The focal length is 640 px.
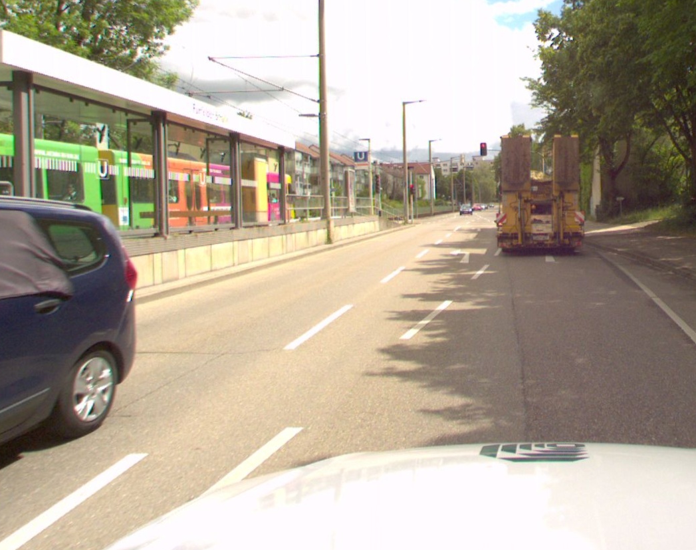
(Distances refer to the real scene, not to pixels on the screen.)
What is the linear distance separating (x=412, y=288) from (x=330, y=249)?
10.8 m

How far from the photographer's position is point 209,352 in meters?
7.63

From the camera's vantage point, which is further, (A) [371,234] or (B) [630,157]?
(B) [630,157]

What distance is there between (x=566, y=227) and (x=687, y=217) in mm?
9476

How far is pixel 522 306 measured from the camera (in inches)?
374

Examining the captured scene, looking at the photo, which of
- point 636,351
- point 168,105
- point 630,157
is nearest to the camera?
point 636,351

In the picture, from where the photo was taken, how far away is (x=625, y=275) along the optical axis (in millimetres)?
12699

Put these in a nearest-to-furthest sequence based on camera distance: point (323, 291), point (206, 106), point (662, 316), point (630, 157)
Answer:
point (662, 316) < point (323, 291) < point (206, 106) < point (630, 157)

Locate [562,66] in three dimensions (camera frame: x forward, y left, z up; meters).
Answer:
(25.53, -9.00, 8.69)

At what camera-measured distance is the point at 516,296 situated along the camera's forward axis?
10499 millimetres

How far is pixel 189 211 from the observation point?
48.3 feet

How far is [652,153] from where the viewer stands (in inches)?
1388

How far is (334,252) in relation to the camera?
22.3 m

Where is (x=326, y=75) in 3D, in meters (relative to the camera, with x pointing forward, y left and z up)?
(24.68, 0.65, 7.39)

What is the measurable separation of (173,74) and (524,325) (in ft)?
91.6

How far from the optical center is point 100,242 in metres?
5.39

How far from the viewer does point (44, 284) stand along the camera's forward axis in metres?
4.76

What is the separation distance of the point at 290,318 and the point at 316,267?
25.1 ft

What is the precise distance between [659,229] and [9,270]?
25.5 m

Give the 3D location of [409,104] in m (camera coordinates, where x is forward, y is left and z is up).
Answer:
(50.93, -5.03, 13.33)

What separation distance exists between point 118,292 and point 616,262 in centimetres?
1335

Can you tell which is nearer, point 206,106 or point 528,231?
point 206,106

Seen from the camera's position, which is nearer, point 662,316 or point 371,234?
point 662,316
